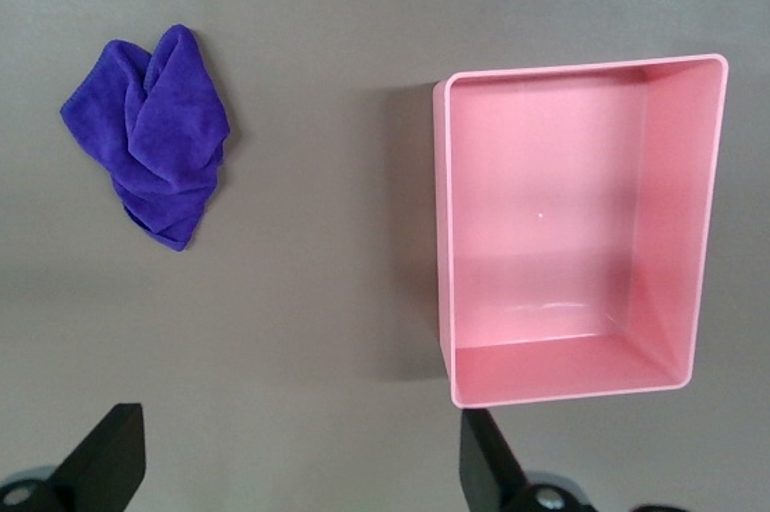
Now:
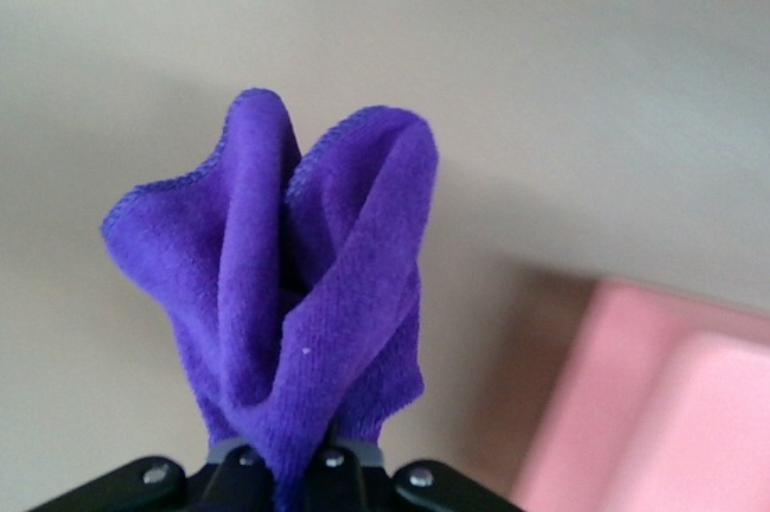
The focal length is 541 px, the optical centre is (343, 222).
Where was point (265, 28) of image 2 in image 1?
[179, 2]
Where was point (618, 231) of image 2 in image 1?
[428, 51]
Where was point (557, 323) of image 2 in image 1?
[416, 122]
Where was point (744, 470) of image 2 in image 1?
[573, 181]
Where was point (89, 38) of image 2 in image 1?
[85, 42]
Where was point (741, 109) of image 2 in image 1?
out of view
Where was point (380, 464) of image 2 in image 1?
on the gripper
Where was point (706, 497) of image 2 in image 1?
[558, 207]
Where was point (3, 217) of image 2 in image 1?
[70, 167]
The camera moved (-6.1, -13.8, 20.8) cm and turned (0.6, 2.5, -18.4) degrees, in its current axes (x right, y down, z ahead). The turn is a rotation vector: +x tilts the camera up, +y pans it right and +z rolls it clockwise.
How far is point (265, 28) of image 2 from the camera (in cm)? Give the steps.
In image 1: (179, 2)
Lens distortion: small
With the camera's turn undone = (179, 2) rotated by (-0.6, -2.5, 18.4) degrees = (232, -38)
Disparity in y = -38 - 28 = -66 px
Pixels from centre = -38 - 222 = -260 px
Depth = (focal length · move down - pixels from centre · move ahead) / disparity = (541 · (-13.8) - (-260) · 20.8) / (-66) = (-7465.8 - (-5408)) / (-66) = -2057.8 / (-66) = 31.2 cm
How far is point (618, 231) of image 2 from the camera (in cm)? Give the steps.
In image 1: (428, 51)
Lens distortion: small
With the camera's turn undone = (428, 51) rotated by (-0.6, -2.5, 18.4) degrees = (452, 90)
Disparity in x = 452 - 618 = -166 px
Pixels from centre = 452 - 343 = 109 px
Depth = (focal length · move right - pixels from centre · move ahead) / disparity = (541 · (-6.1) - 109 · 20.8) / (-166) = (-3300.1 - 2267.2) / (-166) = -5567.3 / (-166) = 33.5 cm
